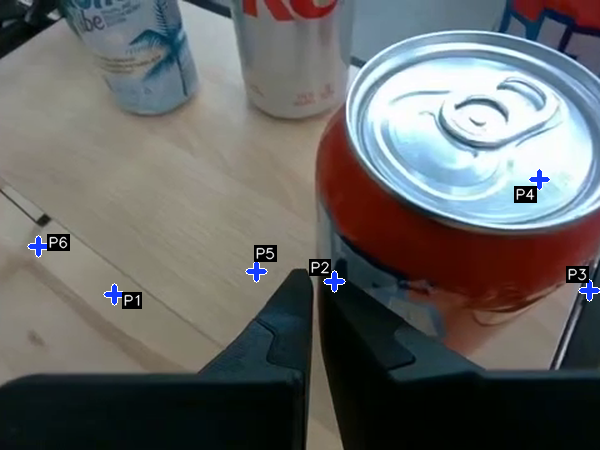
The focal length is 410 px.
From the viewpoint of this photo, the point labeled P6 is 14.9 in away.
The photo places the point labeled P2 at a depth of 3.8 in.
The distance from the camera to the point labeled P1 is 13.8 in.
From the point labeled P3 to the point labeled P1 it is 13.3 in.
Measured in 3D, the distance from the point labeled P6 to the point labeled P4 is 16.7 in.
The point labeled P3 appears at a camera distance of 6.2 in.
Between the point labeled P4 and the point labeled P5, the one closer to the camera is the point labeled P4.
